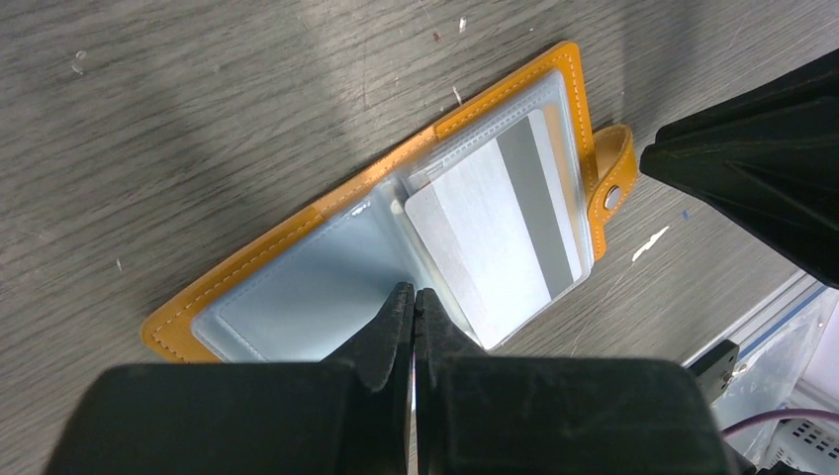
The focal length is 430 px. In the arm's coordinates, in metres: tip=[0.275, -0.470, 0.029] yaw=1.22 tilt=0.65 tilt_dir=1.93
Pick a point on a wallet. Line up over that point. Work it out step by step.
Wallet: at (470, 217)
Spot straight below the gripper: (402, 282)
Offset right in the picture ≈ 0.019 m
Offset up in the picture ≈ 0.027 m
Picture right, in the arm's axes = (cos(yaw), sin(yaw)) = (cos(1.22), sin(1.22)) = (0.344, 0.939)
Picture up, in the arm's axes = (-sin(yaw), cos(yaw)) = (-0.939, 0.344)
Move = offset right × picture right + offset up × picture up = 0.019 × (0.344, 0.939) + 0.027 × (-0.939, 0.344) = (-0.019, 0.027) m
Target = tip + move = (0.275, -0.470) + (-0.019, 0.027) = (0.256, -0.443) m
Length of the move = √((-0.019)² + 0.027²) = 0.033 m
Lined up before moving (within 0.02 m)? 0.033 ≥ 0.02, so no
